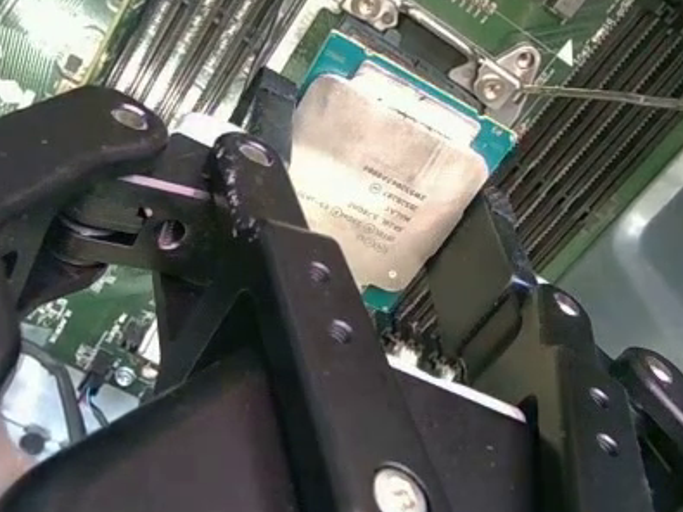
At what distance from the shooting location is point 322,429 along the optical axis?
0.223 feet

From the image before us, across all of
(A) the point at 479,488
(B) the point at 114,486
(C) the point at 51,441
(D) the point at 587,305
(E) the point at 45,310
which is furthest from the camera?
(C) the point at 51,441

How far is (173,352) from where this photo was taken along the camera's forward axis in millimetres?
103

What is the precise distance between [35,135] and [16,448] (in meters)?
0.043

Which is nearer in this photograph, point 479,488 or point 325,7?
point 479,488

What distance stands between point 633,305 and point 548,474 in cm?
14.7

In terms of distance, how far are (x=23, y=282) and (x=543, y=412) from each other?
73 millimetres

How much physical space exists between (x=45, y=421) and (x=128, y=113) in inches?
9.42

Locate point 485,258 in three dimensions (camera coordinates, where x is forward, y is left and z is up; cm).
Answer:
(14.0, -2.9, 0.0)

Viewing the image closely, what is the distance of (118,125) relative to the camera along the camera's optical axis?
0.101 meters

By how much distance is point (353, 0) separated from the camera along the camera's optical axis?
19.6 centimetres

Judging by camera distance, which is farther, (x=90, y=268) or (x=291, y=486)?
(x=90, y=268)

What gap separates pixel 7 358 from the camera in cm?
6.4

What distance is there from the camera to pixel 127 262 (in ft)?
0.343

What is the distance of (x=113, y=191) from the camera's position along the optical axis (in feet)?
0.326

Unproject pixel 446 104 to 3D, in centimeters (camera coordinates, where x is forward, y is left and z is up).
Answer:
(13.9, -2.2, 3.1)

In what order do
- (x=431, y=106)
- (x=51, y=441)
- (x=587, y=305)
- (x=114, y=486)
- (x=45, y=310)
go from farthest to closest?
1. (x=51, y=441)
2. (x=45, y=310)
3. (x=587, y=305)
4. (x=431, y=106)
5. (x=114, y=486)

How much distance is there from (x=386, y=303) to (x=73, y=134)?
8.9 cm

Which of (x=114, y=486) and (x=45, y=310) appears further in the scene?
(x=45, y=310)

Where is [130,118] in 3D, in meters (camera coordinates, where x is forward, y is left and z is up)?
(0.104, 0.033, 0.021)

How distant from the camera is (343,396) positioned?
0.238 feet

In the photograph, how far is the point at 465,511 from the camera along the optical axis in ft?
0.254

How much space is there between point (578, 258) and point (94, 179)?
0.194 meters
